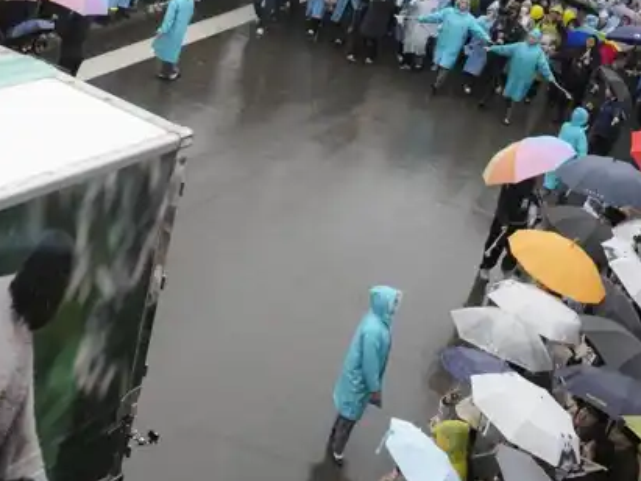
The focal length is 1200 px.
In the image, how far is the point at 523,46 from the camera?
17266 mm

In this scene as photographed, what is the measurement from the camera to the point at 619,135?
1632 centimetres

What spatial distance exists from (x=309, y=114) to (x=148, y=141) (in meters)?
10.4

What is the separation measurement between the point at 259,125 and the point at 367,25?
3.93m

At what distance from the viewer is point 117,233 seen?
603 centimetres

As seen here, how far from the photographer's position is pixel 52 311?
19.0ft

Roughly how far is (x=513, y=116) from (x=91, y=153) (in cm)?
1305

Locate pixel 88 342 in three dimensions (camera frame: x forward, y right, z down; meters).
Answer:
(6.16, -1.21, 0.53)

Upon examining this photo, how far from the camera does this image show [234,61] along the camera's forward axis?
17.4 metres

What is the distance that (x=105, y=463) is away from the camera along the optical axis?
676cm

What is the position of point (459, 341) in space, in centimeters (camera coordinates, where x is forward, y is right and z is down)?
(1145, 131, 96)

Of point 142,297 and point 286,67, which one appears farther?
point 286,67

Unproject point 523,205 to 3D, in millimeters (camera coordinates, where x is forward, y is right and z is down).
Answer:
(12189, 2017, -346)

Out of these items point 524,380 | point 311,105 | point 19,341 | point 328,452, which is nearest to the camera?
point 19,341

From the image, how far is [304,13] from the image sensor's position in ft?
65.9

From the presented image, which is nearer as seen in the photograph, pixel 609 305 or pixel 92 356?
pixel 92 356

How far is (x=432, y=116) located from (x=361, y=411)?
935cm

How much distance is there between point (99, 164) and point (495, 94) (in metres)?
13.8

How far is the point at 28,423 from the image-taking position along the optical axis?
5.98 metres

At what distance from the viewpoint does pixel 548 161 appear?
435 inches

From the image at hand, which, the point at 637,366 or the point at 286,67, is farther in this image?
the point at 286,67

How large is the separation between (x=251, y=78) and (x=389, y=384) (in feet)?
24.3

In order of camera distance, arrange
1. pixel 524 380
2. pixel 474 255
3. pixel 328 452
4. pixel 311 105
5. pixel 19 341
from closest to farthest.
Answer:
pixel 19 341 < pixel 524 380 < pixel 328 452 < pixel 474 255 < pixel 311 105
